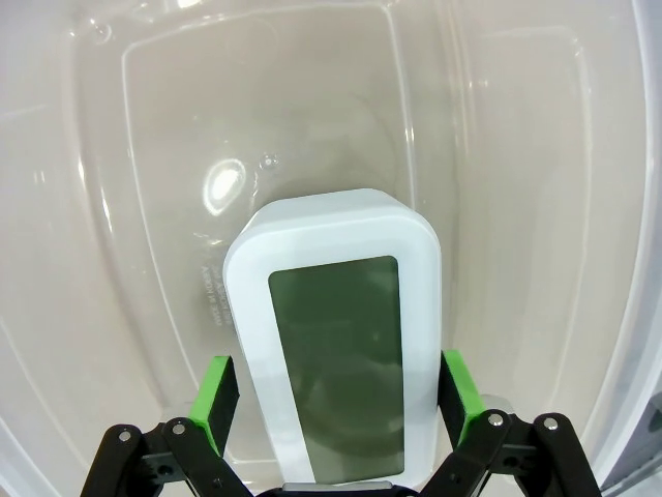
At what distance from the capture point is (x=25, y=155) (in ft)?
0.442

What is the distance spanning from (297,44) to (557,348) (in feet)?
0.695

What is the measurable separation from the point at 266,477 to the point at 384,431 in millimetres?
126

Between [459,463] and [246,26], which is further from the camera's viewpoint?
[246,26]

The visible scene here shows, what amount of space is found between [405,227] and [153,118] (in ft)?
0.364

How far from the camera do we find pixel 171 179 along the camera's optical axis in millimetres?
147

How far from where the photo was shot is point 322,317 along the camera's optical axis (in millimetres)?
113

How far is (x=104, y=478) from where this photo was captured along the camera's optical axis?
0.073m

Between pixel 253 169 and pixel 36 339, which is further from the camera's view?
pixel 36 339

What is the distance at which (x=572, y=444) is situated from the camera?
78 millimetres

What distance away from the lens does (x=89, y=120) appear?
0.438ft

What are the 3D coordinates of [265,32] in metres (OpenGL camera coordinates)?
(-0.026, 0.088, -0.129)

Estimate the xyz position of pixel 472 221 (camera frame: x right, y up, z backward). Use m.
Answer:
(0.063, 0.016, -0.160)

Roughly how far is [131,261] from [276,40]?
0.378ft

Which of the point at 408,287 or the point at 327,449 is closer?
the point at 408,287

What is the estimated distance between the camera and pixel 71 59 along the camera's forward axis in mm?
122

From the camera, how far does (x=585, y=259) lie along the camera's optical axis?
6.84 inches

